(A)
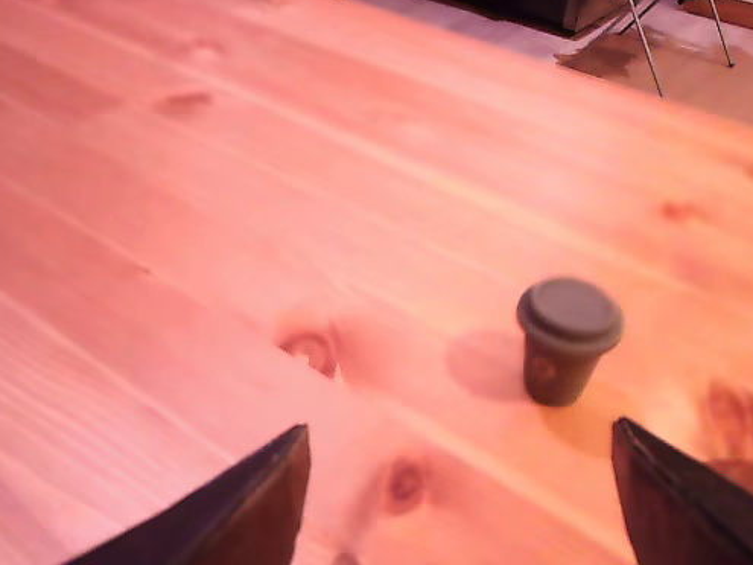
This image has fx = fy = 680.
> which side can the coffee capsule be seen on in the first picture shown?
right
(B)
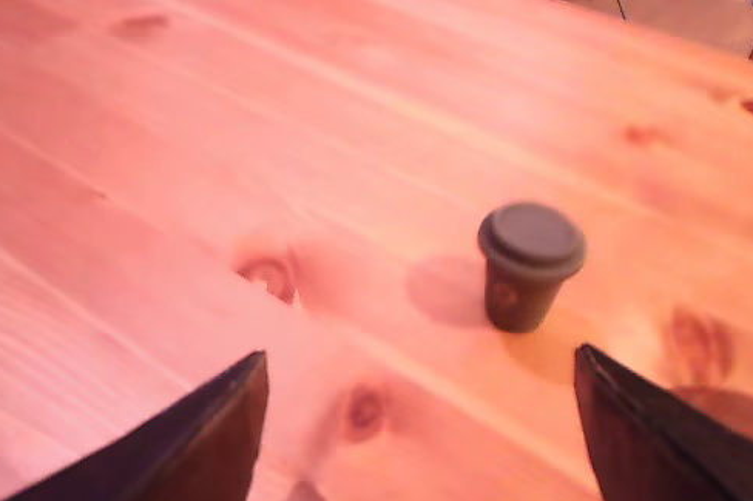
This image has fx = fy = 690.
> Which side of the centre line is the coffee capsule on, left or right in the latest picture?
right
